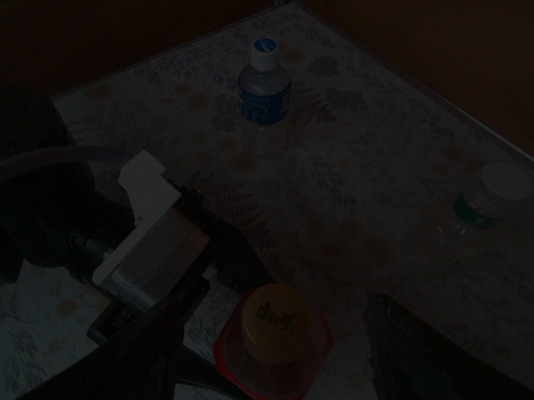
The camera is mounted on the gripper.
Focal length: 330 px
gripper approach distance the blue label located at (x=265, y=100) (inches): 12.2
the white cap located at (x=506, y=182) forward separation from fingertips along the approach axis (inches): 6.1
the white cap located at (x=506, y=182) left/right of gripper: right
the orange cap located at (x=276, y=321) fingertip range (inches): 1.6
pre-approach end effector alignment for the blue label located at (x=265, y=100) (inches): left 0.3 / up 0.4
